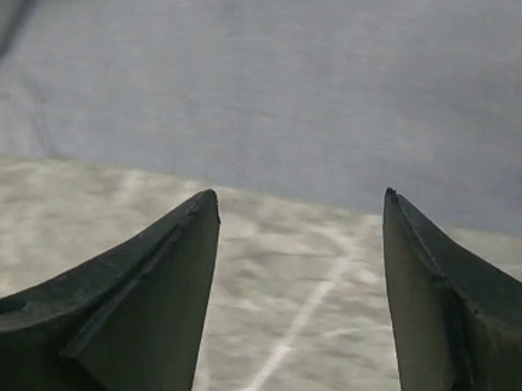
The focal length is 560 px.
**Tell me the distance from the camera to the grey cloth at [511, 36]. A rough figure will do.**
191 mm, roughly.

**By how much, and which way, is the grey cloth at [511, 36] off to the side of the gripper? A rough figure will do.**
It comes to 71 mm right.

